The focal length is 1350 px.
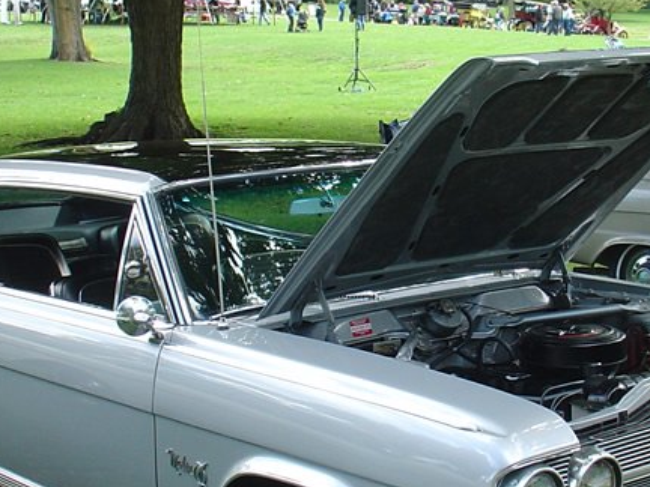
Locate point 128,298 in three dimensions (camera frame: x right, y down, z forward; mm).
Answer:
(-648, 182, 4455)

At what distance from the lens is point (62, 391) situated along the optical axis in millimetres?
4678

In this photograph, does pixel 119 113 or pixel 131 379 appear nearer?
pixel 131 379

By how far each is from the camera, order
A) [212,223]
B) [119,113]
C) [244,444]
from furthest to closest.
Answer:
[119,113] > [212,223] > [244,444]

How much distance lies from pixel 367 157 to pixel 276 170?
528mm

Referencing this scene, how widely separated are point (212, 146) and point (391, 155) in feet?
4.23

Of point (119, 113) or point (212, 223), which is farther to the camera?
point (119, 113)

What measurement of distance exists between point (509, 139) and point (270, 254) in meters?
0.92

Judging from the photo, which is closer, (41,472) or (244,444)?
(244,444)

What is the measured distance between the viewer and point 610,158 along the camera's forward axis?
5.23m

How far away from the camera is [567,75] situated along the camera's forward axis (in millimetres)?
4438

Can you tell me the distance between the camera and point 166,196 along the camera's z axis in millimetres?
4732

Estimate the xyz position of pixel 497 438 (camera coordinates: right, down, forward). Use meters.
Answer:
(0.45, 0.50, 3.48)

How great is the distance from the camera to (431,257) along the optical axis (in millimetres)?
4984

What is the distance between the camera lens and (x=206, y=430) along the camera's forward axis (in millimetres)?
4137

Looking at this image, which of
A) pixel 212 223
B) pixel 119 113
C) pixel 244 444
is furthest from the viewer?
pixel 119 113

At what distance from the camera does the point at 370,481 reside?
3666 mm

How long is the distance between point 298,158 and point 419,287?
0.73 meters

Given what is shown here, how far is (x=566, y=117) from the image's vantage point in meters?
4.76

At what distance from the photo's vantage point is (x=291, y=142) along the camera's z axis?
5.88m

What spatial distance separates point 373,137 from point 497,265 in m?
14.4

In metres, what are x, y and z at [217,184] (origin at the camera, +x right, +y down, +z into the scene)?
(-0.38, -0.21, 4.82)

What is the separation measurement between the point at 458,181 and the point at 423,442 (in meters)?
1.33
